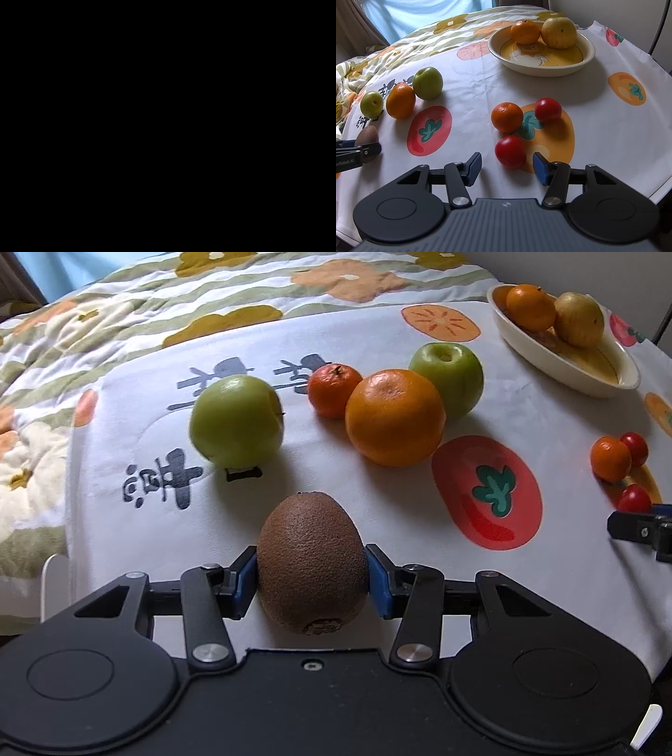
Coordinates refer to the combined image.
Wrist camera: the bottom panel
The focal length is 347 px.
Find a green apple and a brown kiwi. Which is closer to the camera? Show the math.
Green apple: at (237, 421), depth ≈ 17.5 cm
Brown kiwi: at (312, 564), depth ≈ 12.2 cm
Depths: 12.2 < 17.5
Closer to the camera: brown kiwi
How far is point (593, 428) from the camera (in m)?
0.230
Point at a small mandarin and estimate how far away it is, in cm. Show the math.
Position in the image: (333, 390)
Edge pixels: (317, 415), (342, 364)
Apparent size = √((342 − 317)² + (415 − 364)²) = 57 px
Actual size ≈ 3.7 cm
Depth = focal length × actual size ÷ apparent size = 347 × 3.7 ÷ 57 = 22.5 cm
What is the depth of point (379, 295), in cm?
73.1
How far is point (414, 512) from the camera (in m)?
0.187
